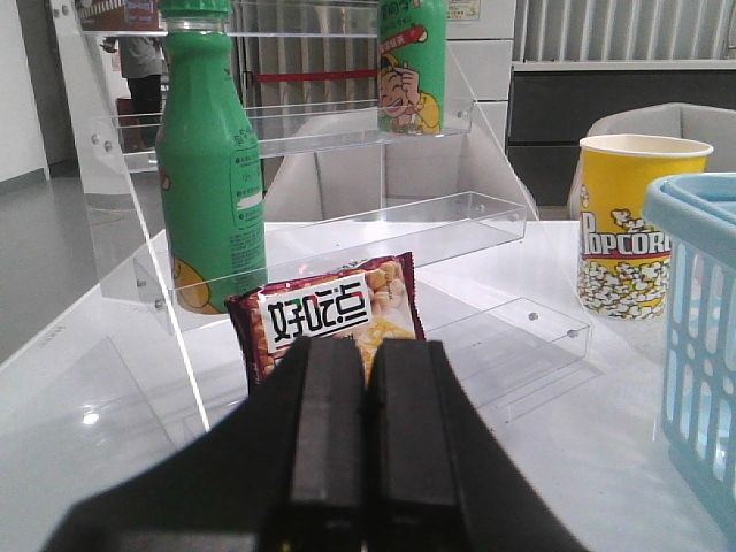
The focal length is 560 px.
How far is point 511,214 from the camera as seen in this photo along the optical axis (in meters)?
0.528

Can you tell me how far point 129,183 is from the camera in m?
0.380

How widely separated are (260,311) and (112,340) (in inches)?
11.42

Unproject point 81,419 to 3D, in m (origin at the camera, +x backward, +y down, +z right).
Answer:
(-0.442, 0.131, -0.224)

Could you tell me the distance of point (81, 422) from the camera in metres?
0.439

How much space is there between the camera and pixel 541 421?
0.437 m

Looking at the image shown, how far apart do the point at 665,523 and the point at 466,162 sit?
2.626 ft

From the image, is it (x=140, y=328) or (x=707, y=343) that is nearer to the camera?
(x=707, y=343)

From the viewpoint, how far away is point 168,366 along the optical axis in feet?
1.695

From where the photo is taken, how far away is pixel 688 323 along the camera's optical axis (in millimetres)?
352

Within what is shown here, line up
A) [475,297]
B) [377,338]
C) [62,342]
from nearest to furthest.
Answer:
[377,338]
[62,342]
[475,297]

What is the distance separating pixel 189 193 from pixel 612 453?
34.0 cm

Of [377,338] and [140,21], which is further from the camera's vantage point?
[140,21]

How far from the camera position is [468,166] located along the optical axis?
107.1 centimetres

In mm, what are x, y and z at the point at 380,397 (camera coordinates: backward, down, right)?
(-92, 24, 2)

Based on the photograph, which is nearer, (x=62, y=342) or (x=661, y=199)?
(x=661, y=199)

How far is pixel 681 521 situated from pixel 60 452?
0.414 metres

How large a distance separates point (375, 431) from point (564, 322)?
0.547 meters

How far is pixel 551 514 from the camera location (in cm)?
6.9

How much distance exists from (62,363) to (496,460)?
0.539 metres

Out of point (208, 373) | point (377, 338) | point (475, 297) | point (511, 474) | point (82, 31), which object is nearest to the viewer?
point (511, 474)

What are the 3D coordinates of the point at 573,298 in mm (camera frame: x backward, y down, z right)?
(-652, 55, 235)

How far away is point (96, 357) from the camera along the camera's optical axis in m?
0.532
